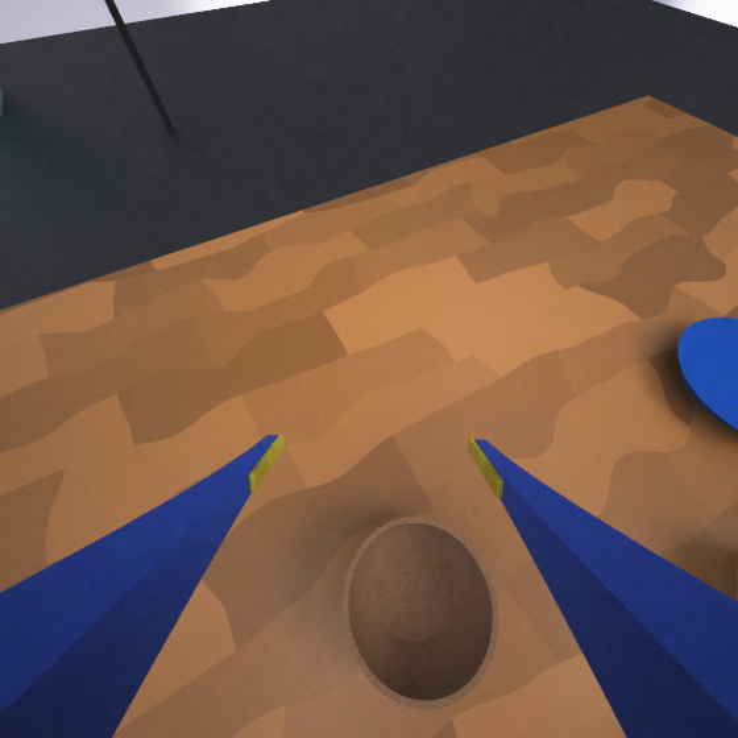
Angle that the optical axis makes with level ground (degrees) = 61
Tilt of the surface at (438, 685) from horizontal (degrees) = 76
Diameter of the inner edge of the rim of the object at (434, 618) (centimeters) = 8.3
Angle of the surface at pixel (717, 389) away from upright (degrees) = 90
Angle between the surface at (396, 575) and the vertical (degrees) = 90
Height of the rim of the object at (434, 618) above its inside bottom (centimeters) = 3.4
